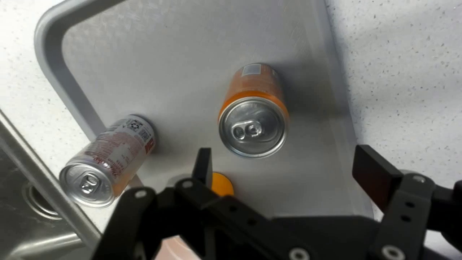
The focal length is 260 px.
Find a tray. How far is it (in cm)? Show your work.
Location: (143, 57)
Edges: (68, 108), (348, 108)
Span in the image = 348 - 68 = 280 px
True span ~ 32.4 cm
Distance from the camera = focal length * true span / span in the image = 260 * 32.4 / 280 = 30.1 cm
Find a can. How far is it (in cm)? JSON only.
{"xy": [96, 173], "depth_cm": 23.9}
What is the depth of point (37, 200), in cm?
62.0
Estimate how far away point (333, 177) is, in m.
0.34
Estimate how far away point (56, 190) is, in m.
0.40
